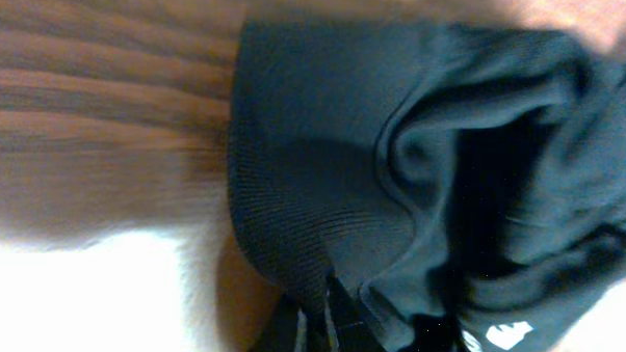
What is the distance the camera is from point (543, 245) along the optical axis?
0.141 metres

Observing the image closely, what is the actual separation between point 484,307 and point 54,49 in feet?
0.585

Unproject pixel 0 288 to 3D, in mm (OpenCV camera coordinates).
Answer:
(-95, 34, 103)

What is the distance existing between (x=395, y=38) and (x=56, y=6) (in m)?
0.113

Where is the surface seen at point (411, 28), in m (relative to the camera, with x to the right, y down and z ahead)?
(0.041, -0.061, 0.139)

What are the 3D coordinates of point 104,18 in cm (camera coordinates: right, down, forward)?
(-6.0, -4.5, 9.6)

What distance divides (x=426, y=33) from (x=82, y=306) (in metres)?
0.167

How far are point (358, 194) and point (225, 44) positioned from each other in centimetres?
7.6

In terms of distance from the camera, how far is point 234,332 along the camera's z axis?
146 mm

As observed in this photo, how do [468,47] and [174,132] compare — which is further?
[468,47]

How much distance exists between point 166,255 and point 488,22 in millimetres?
180

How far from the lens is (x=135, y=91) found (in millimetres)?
105

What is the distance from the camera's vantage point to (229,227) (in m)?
0.132

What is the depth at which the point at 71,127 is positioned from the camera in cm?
10.0

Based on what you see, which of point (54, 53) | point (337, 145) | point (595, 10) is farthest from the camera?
point (595, 10)

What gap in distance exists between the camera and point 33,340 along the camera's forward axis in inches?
4.35

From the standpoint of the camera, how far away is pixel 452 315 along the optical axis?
152 mm

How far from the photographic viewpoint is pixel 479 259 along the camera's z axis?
0.485ft

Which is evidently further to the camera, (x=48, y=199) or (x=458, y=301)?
(x=458, y=301)

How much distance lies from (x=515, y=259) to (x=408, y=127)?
0.237 feet

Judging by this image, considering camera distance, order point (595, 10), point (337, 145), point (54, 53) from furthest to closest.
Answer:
point (595, 10) → point (337, 145) → point (54, 53)

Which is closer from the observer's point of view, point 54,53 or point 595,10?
point 54,53

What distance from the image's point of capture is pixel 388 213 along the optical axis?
0.473 feet
